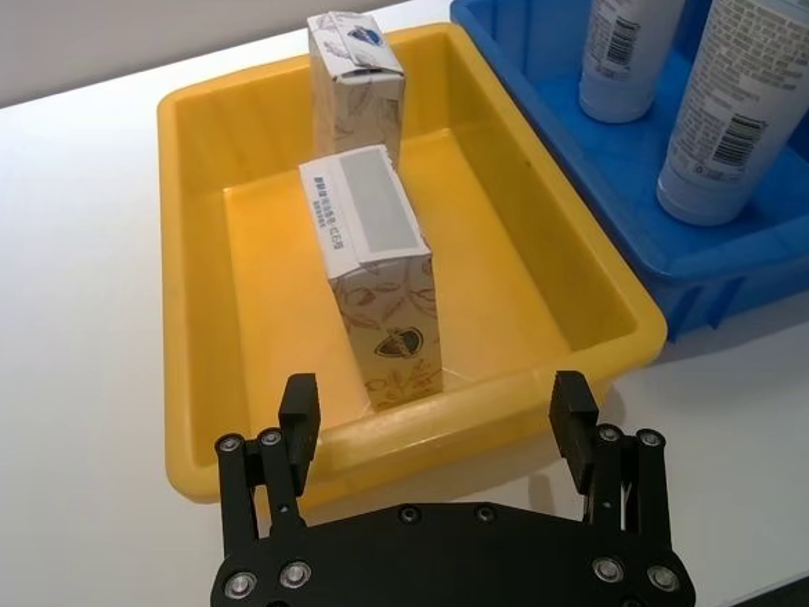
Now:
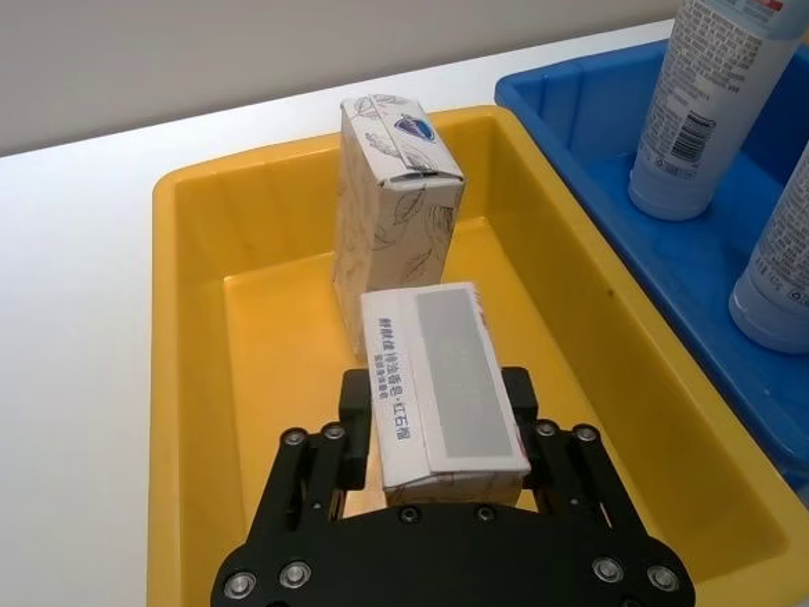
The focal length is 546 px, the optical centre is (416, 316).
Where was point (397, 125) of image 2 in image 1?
[350, 34]
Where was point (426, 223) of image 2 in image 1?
[377, 114]
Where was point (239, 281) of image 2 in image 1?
[237, 191]
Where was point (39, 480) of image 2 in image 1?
[82, 348]
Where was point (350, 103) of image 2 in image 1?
[313, 19]
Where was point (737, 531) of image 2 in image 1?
[616, 334]
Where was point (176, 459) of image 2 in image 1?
[183, 295]
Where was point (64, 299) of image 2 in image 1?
[91, 214]
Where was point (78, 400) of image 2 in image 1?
[108, 290]
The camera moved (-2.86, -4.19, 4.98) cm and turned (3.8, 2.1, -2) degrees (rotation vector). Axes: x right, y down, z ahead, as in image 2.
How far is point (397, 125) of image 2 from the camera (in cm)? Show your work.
Match in image 1: (350, 34)
Lens distortion: small
Without the rotation = (350, 34) rotated by (-3.8, -2.1, 2) degrees = (341, 75)
Parallax in x = 341 - 397 = -56 px
Pixels from centre = 341 - 416 = -75 px
Depth = (focal length * move right - pixels from centre * move ahead) / parallax = (546 * (-2.86) - (-75) * 4.98) / (-56) = (-1561.56 - (-373.5)) / (-56) = -1188.06 / (-56) = 21.2 cm
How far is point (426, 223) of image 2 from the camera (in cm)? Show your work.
Match in image 1: (377, 114)
Lens distortion: small
Without the rotation = (377, 114) rotated by (-3.8, -2.1, 2) degrees = (364, 152)
Parallax in y = 152 - 223 = -71 px
Pixels from centre = 152 - 316 = -164 px
Depth = (focal length * move down - pixels from centre * move ahead) / parallax = (546 * (-4.19) - (-164) * 4.98) / (-71) = (-2287.74 - (-816.72)) / (-71) = -1471.02 / (-71) = 20.7 cm
